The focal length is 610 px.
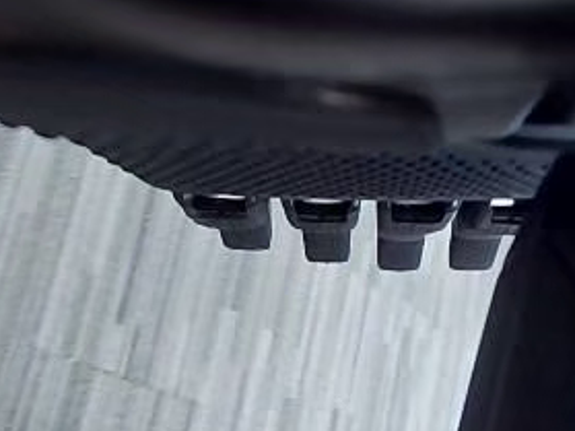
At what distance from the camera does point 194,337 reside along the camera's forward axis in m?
1.002

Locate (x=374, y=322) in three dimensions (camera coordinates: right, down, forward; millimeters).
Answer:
(210, 260, 1483)

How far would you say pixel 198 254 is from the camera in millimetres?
1026

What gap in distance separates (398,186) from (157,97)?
33mm

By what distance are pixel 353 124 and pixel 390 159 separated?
0.58 inches

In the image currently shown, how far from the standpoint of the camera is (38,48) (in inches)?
2.11

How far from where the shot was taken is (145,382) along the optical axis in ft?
2.999

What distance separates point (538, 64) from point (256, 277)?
1099 mm

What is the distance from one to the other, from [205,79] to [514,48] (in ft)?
0.079

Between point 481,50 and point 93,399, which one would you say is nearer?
point 481,50

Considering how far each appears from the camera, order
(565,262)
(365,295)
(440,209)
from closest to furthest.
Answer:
(565,262)
(440,209)
(365,295)

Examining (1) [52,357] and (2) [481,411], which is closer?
(2) [481,411]

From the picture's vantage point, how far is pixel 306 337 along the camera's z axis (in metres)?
1.252

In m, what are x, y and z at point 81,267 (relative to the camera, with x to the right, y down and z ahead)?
(-0.267, 0.072, 0.854)

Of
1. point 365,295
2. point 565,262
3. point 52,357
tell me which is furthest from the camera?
point 365,295

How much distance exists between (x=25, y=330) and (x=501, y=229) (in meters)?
0.770

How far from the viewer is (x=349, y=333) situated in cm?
138.6

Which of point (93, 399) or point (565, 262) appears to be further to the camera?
point (93, 399)

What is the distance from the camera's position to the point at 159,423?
0.928 metres

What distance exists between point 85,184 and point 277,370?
1.637 ft

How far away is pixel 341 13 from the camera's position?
0.047 meters

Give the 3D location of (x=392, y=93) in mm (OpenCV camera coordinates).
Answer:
(9, -10, 52)

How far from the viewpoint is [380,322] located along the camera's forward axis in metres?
1.503
